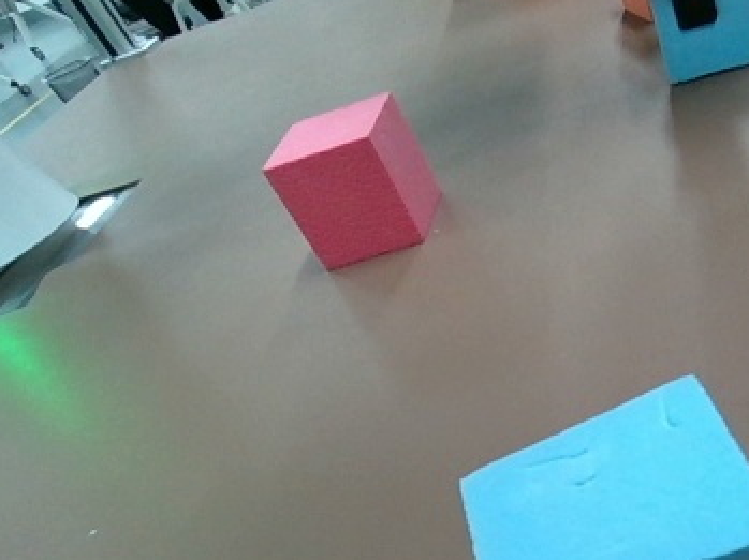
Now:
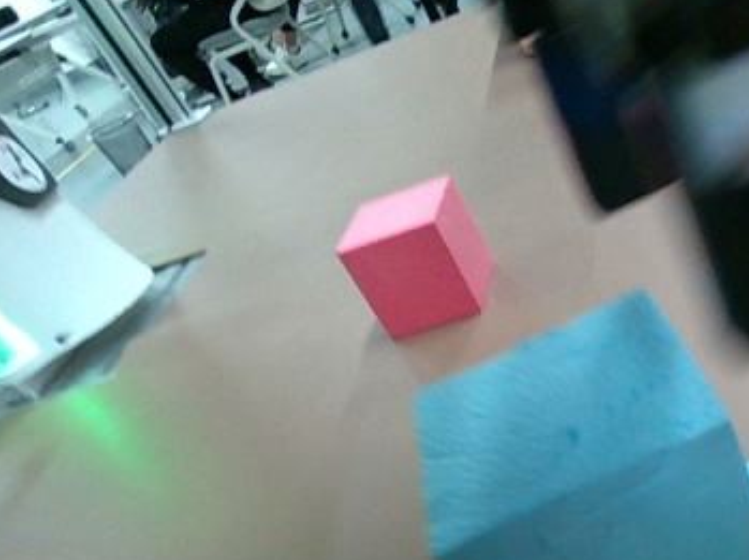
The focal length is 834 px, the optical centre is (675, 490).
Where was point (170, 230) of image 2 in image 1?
[103, 161]
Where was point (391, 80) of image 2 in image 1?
[349, 8]
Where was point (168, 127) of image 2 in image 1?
[112, 58]
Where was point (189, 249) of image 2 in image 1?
[122, 180]
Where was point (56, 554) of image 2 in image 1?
out of view
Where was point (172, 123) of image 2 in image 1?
[117, 54]
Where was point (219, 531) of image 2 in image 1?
[128, 468]
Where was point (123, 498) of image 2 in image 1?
[28, 434]
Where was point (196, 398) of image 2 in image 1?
[116, 330]
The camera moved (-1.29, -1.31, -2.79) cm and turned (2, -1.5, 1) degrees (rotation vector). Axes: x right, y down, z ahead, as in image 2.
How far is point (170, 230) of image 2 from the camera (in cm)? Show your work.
Match in image 1: (103, 161)
Lens distortion: too large to triangulate
Estimated depth ≈ 81.0 cm
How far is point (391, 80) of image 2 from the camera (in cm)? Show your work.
Match in image 1: (349, 8)
Lens distortion: small
With the camera's turn undone = (349, 8) rotated by (-2, 1.5, -1) degrees = (372, 56)
Parallax in y = 56 - 80 = -24 px
Pixels from centre = 56 - 490 = -434 px
Depth = (focal length · move down - pixels from centre · move ahead) / parallax = (834 · (-1.31) - (-434) · (-2.79)) / (-24) = (-1092.54 - 1210.86) / (-24) = -2303.4 / (-24) = 96.0 cm
